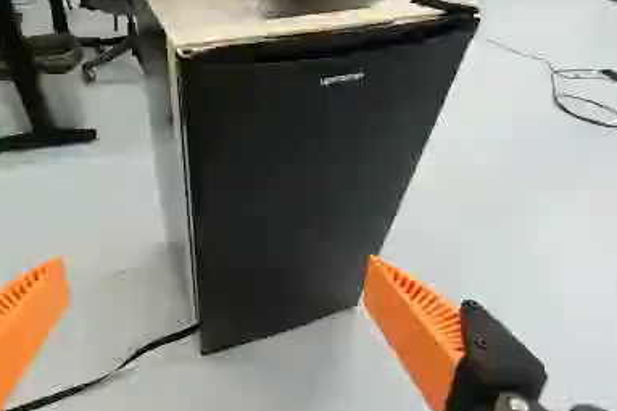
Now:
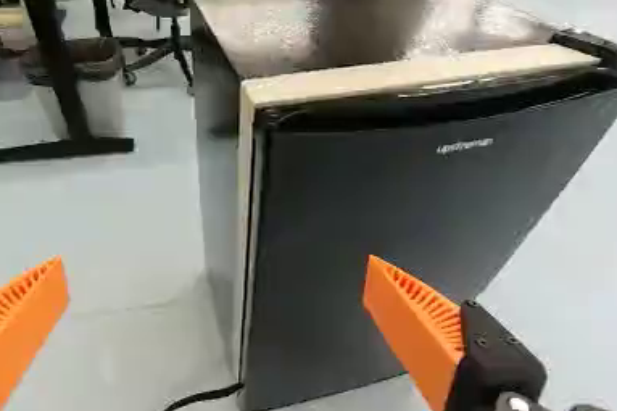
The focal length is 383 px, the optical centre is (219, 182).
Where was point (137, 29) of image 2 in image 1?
[95, 29]
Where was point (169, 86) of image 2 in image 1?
[128, 81]
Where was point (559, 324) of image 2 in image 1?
[477, 263]
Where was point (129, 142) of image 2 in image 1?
[91, 132]
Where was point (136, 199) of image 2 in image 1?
[99, 182]
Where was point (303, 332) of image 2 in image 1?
[243, 261]
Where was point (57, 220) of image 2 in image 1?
[23, 205]
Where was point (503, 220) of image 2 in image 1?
[393, 150]
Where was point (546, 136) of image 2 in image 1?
[409, 72]
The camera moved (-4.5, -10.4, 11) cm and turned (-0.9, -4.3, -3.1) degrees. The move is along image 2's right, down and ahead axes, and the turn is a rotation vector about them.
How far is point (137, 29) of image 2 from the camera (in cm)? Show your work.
Match in image 1: (95, 29)
Lens distortion: small
Without the rotation = (95, 29) rotated by (0.9, 4.3, 3.1) degrees = (134, 20)
Shift in y = 20 − 29 = -9 px, too small to triangulate
Depth ≈ 257.5 cm
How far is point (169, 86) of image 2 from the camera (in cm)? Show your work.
Match in image 1: (128, 81)
Lens distortion: small
Without the rotation = (128, 81) rotated by (0.9, 4.3, 3.1) degrees = (163, 72)
Shift in y = 72 − 86 = -14 px
Pixels from centre = 72 − 182 = -110 px
Depth = (focal length × move down − pixels from centre × move ahead) ÷ shift = (383 × (-10.4) − (-110) × 11) ÷ (-14) = (-3983.2 − (-1210)) ÷ (-14) = -2773.2 ÷ (-14) = 198.1 cm
